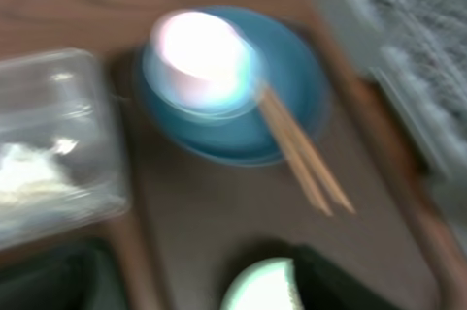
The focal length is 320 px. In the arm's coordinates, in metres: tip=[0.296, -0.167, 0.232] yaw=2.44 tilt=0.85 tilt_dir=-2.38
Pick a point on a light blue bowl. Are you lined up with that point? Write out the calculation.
Light blue bowl: at (230, 139)
Spot straight below the gripper: (157, 272)
Error right in the image ≈ 0.079 m
Error up in the image ≈ 0.148 m
Image right, in the arm's axes = (cos(yaw), sin(yaw)) = (cos(2.44), sin(2.44)) = (-0.764, 0.645)
Image up, in the arm's axes = (-sin(yaw), cos(yaw)) = (-0.645, -0.764)
Move = error right · image right + error up · image up = 0.079 · (-0.764, 0.645) + 0.148 · (-0.645, -0.764) = (-0.156, -0.062) m
Goal = tip + move = (0.296, -0.167) + (-0.156, -0.062) = (0.140, -0.229) m
Distance to move = √((-0.156)² + (-0.062)²) = 0.168 m
Lined up (within 0.02 m)? 0.168 ≥ 0.02, so no
